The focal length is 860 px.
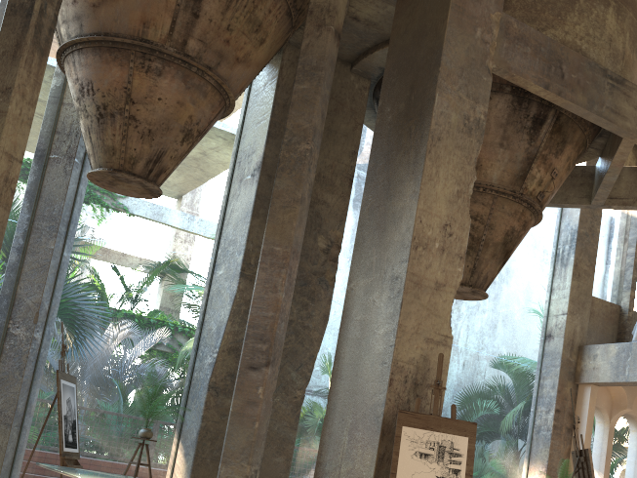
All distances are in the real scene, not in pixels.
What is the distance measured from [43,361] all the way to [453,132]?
33.0 metres

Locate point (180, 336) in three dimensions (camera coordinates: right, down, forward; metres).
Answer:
(-7.54, 5.36, 47.35)

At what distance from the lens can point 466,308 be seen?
5808 cm

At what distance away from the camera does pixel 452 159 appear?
8.20 meters

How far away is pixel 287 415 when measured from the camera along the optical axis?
36.6 feet

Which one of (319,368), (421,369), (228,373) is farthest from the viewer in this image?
(319,368)

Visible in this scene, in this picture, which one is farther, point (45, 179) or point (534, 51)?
point (45, 179)

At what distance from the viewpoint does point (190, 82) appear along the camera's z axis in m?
9.48

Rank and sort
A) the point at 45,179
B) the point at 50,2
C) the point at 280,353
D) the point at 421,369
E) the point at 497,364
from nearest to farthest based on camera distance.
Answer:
the point at 421,369 → the point at 50,2 → the point at 280,353 → the point at 45,179 → the point at 497,364

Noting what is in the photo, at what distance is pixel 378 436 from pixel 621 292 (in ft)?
34.9

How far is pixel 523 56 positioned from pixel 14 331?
731 centimetres

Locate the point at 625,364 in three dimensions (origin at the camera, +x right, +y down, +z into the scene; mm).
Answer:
(5339, 2163, 14474)

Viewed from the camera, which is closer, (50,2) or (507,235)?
(50,2)

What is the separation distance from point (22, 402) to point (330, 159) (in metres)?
5.16

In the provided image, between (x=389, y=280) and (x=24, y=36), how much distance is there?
12.7 ft

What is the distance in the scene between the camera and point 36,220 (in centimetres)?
1189

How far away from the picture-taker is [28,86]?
7.93 m

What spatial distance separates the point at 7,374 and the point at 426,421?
6482mm

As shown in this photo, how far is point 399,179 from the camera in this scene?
27.4 ft

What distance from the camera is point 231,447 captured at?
8.34m

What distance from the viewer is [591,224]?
16211 mm

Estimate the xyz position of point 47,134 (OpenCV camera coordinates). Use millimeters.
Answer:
(-11919, -4528, 39428)

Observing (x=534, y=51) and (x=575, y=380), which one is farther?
(x=575, y=380)
